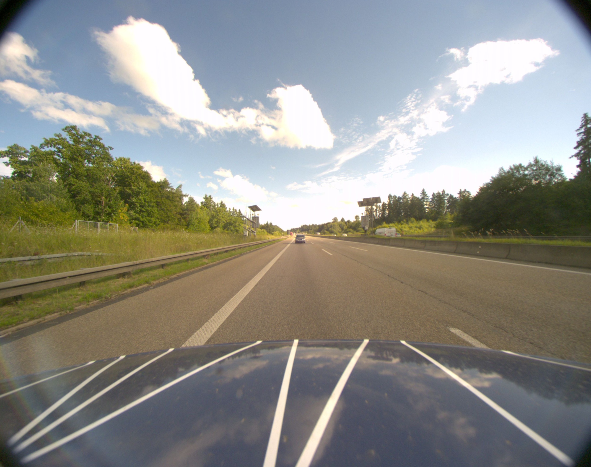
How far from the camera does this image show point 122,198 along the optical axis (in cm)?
5060

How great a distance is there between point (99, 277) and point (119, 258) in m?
5.13

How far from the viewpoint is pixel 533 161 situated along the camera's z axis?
31333 millimetres

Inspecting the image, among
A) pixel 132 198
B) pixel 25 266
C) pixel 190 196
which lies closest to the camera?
pixel 25 266

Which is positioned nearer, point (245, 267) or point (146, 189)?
point (245, 267)

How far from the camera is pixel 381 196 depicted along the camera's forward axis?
32.4 metres

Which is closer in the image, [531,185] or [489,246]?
[489,246]

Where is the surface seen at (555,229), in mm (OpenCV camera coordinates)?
(33845, -799, 27138)

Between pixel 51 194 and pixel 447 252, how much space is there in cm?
5325

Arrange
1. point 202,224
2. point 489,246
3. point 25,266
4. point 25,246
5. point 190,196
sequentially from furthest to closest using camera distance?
point 190,196, point 202,224, point 489,246, point 25,246, point 25,266

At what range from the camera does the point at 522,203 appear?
97.3ft

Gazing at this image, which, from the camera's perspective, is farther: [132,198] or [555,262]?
[132,198]

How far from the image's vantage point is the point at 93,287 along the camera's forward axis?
6.21 metres

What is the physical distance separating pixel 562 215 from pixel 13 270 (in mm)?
49117

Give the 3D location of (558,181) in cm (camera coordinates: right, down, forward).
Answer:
(3478, -720, 2752)

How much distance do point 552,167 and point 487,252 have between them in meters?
32.4

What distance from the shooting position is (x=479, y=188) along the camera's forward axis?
37.8 m

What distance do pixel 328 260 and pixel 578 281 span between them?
30.8 feet

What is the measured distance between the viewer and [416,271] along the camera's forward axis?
8529 mm

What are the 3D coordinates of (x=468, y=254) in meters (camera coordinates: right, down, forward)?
(10.85, 1.19, 13.09)

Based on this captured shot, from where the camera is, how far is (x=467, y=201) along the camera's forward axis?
3890 cm

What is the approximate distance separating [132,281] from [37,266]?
3004 mm

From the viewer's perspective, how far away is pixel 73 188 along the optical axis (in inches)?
1650
